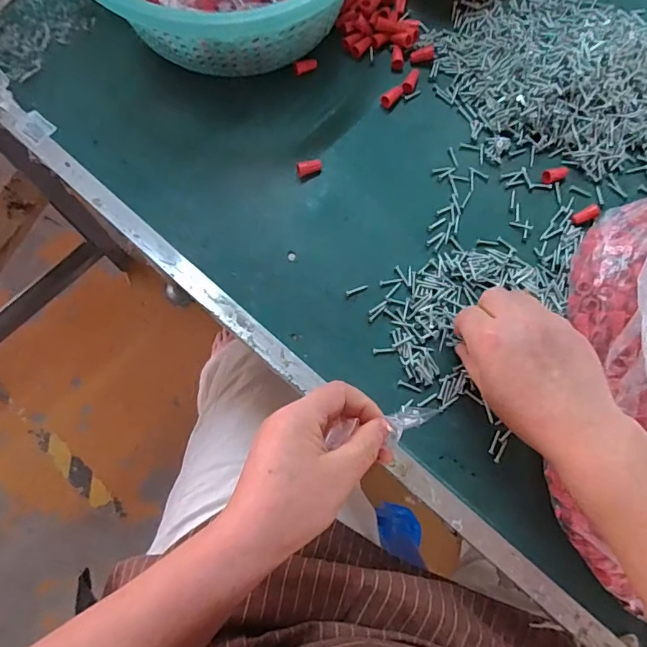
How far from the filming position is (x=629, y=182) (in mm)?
465

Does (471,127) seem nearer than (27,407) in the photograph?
Yes

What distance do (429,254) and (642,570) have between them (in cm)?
27.0

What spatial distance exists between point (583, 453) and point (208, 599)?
22.5cm

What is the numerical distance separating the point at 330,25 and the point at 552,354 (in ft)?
1.187

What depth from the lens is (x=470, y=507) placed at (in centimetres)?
39.2

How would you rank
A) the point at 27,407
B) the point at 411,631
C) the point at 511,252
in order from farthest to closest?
the point at 27,407 > the point at 511,252 > the point at 411,631

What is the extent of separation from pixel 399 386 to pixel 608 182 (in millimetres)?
278

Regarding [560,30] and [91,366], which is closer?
[560,30]

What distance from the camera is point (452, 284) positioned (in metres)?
0.430

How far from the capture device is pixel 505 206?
1.483 ft

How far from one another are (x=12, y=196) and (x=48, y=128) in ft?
2.292

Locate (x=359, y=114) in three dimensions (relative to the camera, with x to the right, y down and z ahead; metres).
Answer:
(0.034, -0.198, 0.471)

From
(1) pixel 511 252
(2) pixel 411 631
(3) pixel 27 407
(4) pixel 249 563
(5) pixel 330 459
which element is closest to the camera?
(4) pixel 249 563

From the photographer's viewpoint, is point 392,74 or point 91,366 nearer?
point 392,74

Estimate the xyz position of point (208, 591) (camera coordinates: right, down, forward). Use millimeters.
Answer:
(-60, 141, 260)

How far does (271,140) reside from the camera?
0.467m

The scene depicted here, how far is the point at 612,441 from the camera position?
289mm

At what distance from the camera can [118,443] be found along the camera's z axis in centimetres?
111.0

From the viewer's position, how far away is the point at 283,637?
0.339 meters

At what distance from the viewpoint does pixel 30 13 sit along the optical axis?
19.11 inches

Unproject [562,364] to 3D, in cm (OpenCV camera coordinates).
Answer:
(15.6, 2.7, 32.3)

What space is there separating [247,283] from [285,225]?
65 mm
